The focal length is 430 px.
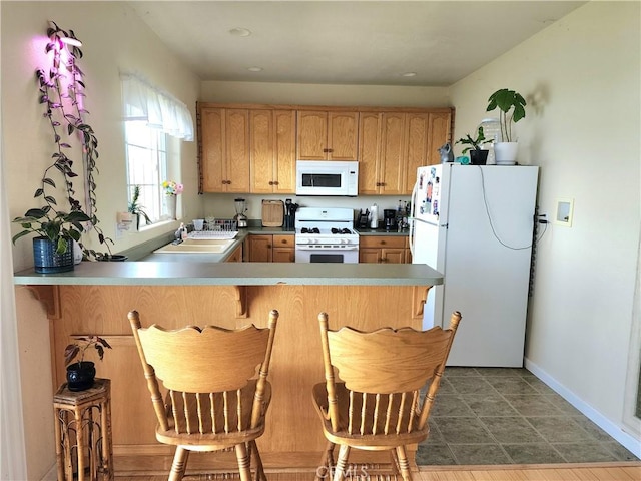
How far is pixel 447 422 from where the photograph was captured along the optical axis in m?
2.56

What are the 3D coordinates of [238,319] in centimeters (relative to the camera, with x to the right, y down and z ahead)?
(-37, 36, 195)

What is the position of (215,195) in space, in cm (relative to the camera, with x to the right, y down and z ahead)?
(-127, -54, 518)

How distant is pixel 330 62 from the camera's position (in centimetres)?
412

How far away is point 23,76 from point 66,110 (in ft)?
1.09

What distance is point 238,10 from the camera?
2.85 metres

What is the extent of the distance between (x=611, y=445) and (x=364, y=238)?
2.90 metres

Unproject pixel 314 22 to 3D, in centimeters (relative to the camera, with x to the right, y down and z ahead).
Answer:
(-4, -156, 305)

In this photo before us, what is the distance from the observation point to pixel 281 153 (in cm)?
486

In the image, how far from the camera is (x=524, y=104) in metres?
3.20

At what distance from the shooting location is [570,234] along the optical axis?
285 cm

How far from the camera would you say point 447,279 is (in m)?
3.31

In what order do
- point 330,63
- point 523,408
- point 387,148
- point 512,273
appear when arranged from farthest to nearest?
point 387,148 > point 330,63 > point 512,273 > point 523,408

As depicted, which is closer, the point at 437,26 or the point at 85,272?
the point at 85,272

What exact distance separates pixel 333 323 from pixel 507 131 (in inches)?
101

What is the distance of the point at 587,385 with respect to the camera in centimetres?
267

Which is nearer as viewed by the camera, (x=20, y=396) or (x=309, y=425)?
(x=20, y=396)

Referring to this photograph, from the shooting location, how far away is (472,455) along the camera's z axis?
87.9 inches

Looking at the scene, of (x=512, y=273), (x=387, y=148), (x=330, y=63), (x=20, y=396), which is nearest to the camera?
(x=20, y=396)

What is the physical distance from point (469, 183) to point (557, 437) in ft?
5.76

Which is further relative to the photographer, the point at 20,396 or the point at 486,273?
the point at 486,273

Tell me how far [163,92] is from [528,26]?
2778 mm

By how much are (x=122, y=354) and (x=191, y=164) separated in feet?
9.68
